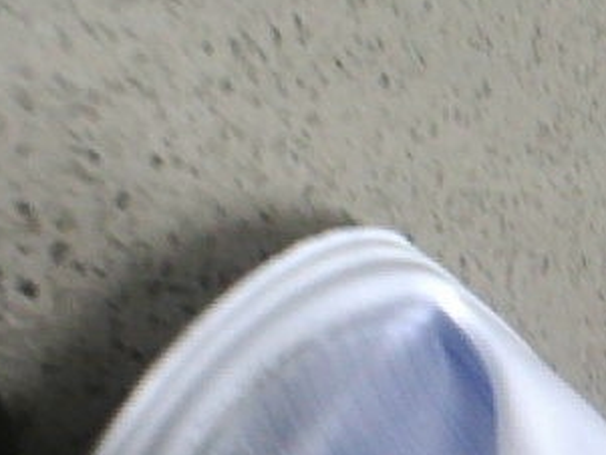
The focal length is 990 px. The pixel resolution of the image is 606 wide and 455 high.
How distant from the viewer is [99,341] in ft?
0.456

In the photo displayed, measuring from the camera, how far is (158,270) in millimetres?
146

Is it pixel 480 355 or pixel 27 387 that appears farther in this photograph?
pixel 480 355

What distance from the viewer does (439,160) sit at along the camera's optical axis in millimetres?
192

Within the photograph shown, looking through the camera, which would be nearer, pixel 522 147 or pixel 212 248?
pixel 212 248

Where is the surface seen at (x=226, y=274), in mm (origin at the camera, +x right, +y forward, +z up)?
(-12, 155, -7)

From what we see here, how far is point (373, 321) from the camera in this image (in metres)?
0.146

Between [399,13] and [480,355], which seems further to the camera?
[399,13]

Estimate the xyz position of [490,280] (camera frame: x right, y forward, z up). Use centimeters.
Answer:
(3.9, 20.5, -1.1)

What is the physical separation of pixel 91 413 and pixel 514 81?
118mm

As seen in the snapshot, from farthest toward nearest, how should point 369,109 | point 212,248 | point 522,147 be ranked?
point 522,147 → point 369,109 → point 212,248

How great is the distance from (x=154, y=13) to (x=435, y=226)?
0.074 meters

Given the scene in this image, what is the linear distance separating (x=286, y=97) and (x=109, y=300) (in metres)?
0.046

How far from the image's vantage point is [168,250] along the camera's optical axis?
14.7 centimetres

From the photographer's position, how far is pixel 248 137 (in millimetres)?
157

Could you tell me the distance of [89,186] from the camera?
0.137m

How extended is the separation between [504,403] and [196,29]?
7.2cm

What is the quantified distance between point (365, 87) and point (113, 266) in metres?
0.060

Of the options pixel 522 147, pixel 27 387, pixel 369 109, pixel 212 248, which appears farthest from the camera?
pixel 522 147

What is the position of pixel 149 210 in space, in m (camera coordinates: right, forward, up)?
(-0.022, 0.144, 0.003)

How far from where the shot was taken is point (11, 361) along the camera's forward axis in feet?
0.425

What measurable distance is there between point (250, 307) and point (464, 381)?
0.148 ft

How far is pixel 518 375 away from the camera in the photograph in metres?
0.153
